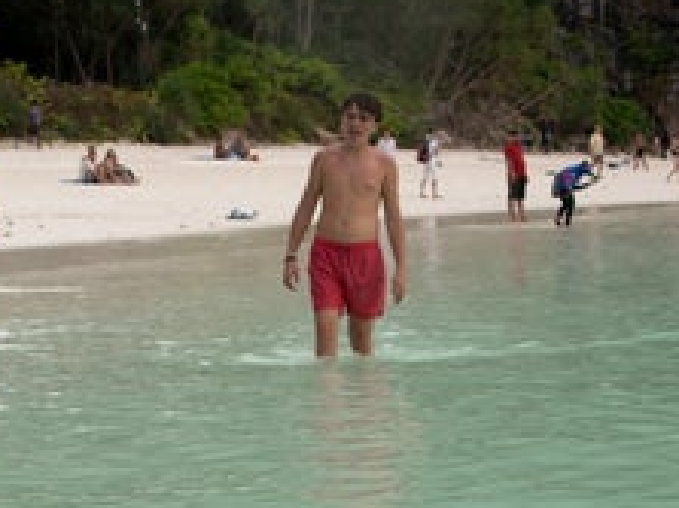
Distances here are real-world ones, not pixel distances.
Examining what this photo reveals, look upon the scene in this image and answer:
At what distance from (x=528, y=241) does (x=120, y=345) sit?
44.7 feet

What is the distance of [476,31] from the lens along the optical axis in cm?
7359

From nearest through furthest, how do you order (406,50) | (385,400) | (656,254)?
1. (385,400)
2. (656,254)
3. (406,50)

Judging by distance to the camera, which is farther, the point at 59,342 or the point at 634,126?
the point at 634,126

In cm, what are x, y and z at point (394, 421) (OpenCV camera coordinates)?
(26, 80, 855)

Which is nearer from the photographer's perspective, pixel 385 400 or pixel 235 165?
pixel 385 400

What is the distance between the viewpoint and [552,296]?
15879mm

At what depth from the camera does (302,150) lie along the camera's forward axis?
49695 millimetres

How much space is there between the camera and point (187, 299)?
15600mm

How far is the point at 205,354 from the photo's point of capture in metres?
11.4

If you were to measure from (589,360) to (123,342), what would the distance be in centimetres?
316

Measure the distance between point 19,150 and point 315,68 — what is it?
21.8m

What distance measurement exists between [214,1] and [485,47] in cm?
1411

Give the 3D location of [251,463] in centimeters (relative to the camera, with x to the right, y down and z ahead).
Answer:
(-36, 87, 734)

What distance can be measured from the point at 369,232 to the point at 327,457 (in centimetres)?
301

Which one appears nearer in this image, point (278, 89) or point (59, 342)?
point (59, 342)

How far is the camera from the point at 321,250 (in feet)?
34.1

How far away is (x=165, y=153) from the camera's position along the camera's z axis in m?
44.0

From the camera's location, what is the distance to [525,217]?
107ft

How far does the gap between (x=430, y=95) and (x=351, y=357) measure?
194 ft

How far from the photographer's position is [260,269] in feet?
64.0

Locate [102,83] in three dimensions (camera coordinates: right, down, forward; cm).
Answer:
(-750, -543, 5605)

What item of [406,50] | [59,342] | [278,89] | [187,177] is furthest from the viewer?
[406,50]
